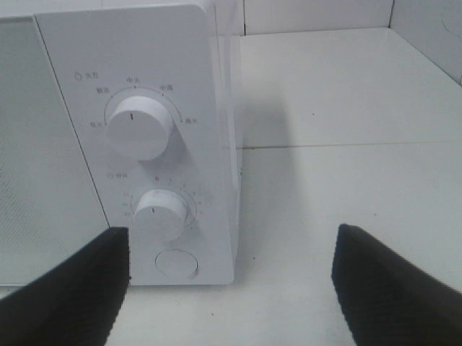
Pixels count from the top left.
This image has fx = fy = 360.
Pointing the TCP at the button means moving it in the image down.
In the end effector's frame, the microwave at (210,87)'s up/down displacement from the approach line is 4 centimeters up.
The left/right gap between the gripper fingers and the microwave measures 1 centimeter left.
Looking down the gripper's axis, the fingertips are behind the microwave by 11 centimeters.
The gripper's remaining advance to be level with the button is 15 centimeters.
The side offset from the fingertips to the button works out to 4 centimeters left.
